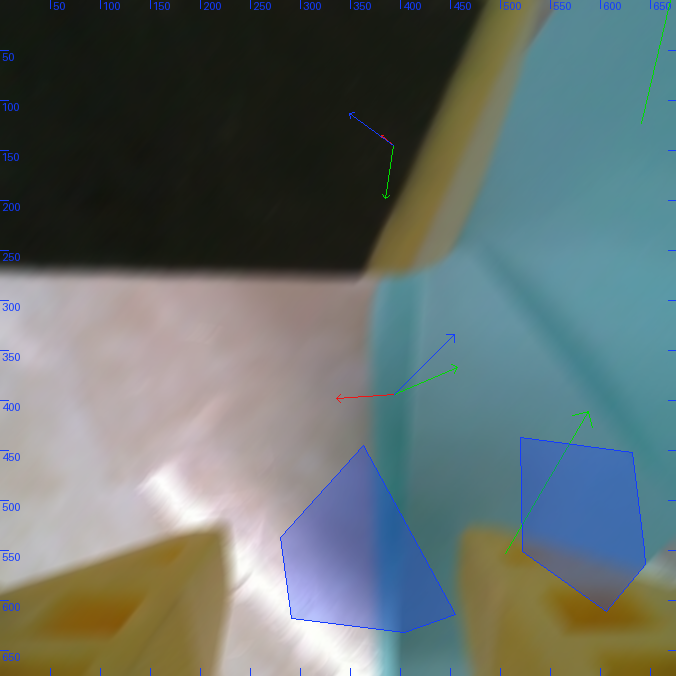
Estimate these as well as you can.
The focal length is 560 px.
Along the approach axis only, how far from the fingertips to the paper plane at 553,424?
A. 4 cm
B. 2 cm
A
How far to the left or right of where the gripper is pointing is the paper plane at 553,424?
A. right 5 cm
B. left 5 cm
A
